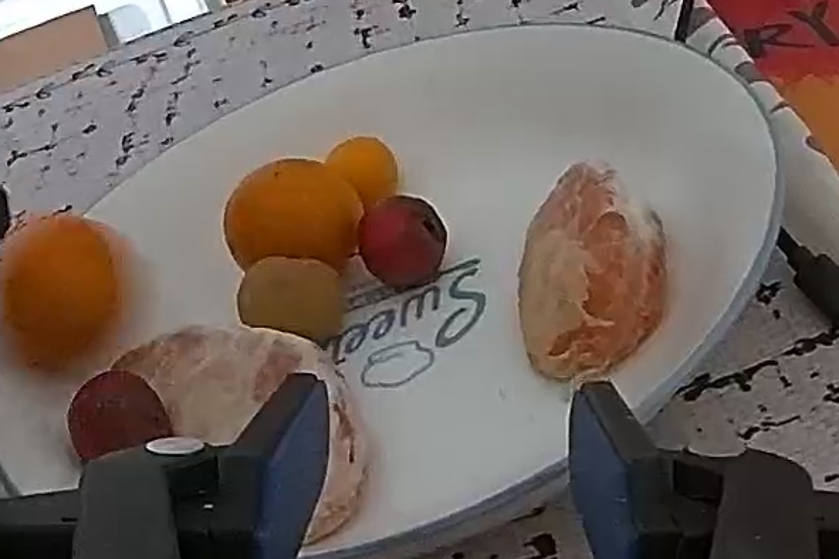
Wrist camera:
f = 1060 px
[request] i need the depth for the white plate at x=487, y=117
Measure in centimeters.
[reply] The camera is 32.5 cm from the white plate at x=487, y=117.
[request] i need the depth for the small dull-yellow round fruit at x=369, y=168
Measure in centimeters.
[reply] The camera is 30.2 cm from the small dull-yellow round fruit at x=369, y=168.
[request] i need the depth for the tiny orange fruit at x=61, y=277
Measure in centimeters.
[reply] The camera is 25.8 cm from the tiny orange fruit at x=61, y=277.
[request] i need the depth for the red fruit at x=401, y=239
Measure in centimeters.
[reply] The camera is 28.3 cm from the red fruit at x=401, y=239.
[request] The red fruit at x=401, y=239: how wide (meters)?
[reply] I'd estimate 0.023 m.
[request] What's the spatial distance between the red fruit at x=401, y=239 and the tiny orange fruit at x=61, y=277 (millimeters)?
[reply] Close to 90 mm.
